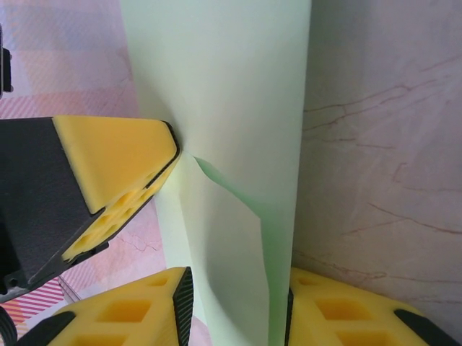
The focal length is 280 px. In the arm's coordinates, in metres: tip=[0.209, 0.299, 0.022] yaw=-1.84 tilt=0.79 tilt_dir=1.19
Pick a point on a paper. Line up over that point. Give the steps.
Paper: at (219, 66)
Going straight down, the gripper lands at: (247, 269)
Error right in the picture: about -0.016 m
Error up in the picture: about 0.066 m
Picture right, in the arm's axes = (cos(yaw), sin(yaw)) = (cos(-1.84), sin(-1.84)) = (-0.266, -0.964)
Picture up, in the arm's axes = (-sin(yaw), cos(yaw)) = (0.964, -0.266)
Move = error right * picture right + error up * picture up = -0.016 * (-0.266, -0.964) + 0.066 * (0.964, -0.266) = (0.068, -0.002) m
Goal = tip + move = (0.209, 0.299) + (0.068, -0.002) = (0.277, 0.297) m
Distance to move = sqrt(0.068^2 + (-0.002)^2) = 0.068 m
Lined up already (within 0.02 m)? 0.068 >= 0.02, so no
